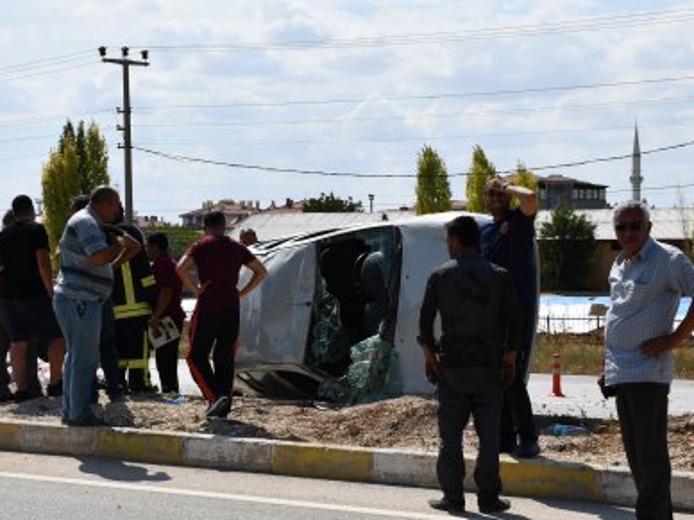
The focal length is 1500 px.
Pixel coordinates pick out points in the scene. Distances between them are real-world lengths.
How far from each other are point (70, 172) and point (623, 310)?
60792mm

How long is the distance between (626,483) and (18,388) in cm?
607

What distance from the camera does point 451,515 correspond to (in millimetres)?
8405

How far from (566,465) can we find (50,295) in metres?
5.42

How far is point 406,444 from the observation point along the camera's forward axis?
33.1 feet

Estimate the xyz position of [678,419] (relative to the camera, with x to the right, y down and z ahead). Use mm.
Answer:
(2214, 1066, 10253)

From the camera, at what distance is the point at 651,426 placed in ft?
25.0

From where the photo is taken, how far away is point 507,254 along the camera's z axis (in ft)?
32.0

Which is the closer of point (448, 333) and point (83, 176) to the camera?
point (448, 333)

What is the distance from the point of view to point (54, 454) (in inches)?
427

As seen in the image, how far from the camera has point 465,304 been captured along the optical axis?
8.49 m

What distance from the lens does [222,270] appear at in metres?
11.3

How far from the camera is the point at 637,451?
25.2ft

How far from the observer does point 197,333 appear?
1143cm

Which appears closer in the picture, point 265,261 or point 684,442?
point 684,442

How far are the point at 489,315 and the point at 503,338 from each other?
0.19 m

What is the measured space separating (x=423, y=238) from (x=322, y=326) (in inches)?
51.0

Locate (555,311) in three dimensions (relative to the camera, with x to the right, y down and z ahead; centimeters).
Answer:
(725, 181, 5315)

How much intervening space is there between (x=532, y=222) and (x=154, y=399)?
4530mm

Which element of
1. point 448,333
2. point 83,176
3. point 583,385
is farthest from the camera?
point 83,176

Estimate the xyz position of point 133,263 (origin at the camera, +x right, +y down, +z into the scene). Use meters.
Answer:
(-1.89, 0.03, 13.23)

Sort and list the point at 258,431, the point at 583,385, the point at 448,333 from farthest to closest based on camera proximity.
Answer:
1. the point at 583,385
2. the point at 258,431
3. the point at 448,333

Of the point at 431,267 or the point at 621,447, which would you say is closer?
the point at 621,447
